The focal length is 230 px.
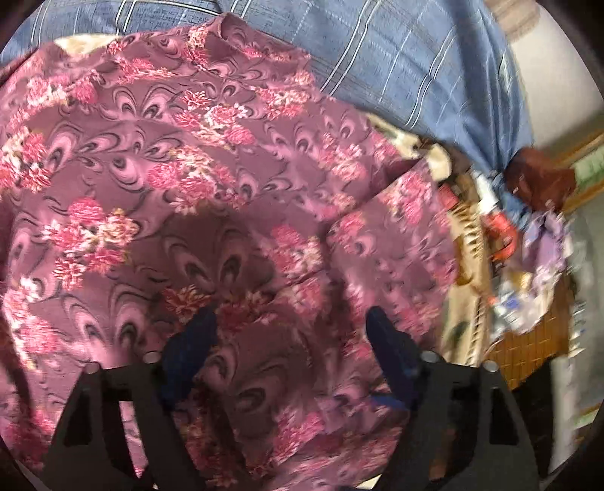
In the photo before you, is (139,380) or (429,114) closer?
(139,380)

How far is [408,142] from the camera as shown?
0.346 metres

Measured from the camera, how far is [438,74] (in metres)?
0.275

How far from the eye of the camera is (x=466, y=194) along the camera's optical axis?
37.9 cm

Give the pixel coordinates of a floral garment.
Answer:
(211, 181)

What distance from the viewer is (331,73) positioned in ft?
0.868

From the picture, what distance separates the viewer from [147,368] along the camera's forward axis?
0.066 m

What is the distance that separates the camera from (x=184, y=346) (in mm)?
81

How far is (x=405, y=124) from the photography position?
1.152 ft

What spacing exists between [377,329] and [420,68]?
0.430 m

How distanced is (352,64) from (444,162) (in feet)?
0.851

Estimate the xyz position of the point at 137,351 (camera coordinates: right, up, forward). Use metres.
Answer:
(-0.080, -0.053, 0.092)

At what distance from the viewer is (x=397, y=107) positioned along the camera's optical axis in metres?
0.325

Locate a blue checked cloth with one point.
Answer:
(415, 56)

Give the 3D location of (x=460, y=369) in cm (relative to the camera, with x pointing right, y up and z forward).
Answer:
(6.3, -4.5, 6.1)

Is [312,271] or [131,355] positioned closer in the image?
[131,355]

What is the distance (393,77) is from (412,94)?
57 millimetres

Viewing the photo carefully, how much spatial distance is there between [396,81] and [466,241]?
0.323 metres

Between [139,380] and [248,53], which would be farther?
[248,53]
